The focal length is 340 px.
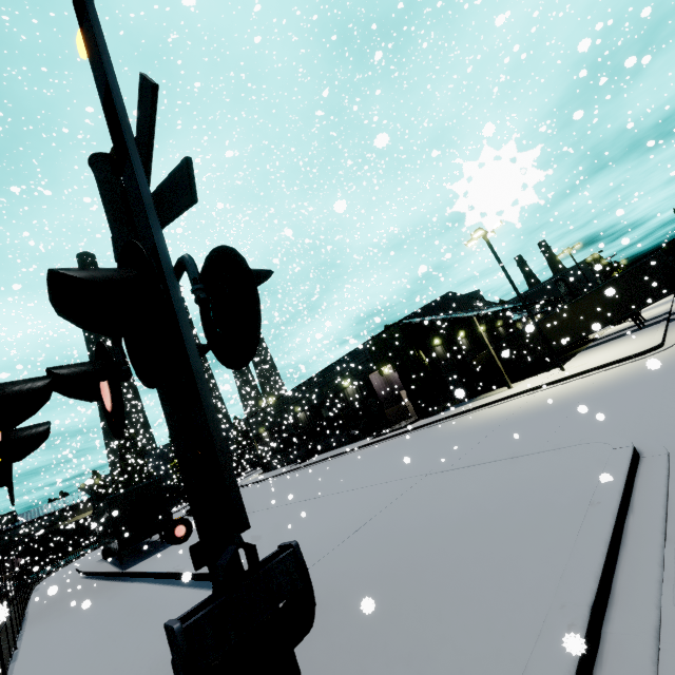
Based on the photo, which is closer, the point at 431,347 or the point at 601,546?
the point at 601,546

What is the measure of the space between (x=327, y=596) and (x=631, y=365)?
1607cm

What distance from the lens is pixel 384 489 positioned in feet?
35.0

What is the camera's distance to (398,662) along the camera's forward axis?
3523 mm

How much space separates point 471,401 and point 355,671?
23.2 m

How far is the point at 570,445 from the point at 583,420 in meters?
3.16

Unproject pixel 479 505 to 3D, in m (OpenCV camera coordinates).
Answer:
(2.74, 3.24, 6.51)

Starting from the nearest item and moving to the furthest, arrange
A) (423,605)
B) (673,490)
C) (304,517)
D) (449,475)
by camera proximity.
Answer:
(423,605) < (673,490) < (449,475) < (304,517)

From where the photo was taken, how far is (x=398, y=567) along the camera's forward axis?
547 cm

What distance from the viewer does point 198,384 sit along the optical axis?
1.89m

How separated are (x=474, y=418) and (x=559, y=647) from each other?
16857 mm

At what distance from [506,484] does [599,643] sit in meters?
4.07

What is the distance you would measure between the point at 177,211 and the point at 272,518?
14418 mm

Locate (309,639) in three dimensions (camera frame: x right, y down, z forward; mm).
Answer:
(-381, 4116, 4598)

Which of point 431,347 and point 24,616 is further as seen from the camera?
point 431,347

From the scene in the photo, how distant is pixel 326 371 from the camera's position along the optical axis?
3472 cm

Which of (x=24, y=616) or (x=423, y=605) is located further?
(x=24, y=616)

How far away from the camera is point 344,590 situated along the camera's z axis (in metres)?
5.54

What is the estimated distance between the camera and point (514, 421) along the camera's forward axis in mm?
13703

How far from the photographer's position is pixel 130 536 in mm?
17469

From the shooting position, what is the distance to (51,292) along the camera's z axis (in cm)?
164

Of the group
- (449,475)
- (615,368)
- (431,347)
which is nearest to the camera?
(449,475)

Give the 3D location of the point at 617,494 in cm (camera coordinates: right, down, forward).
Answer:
(400, 224, 482)
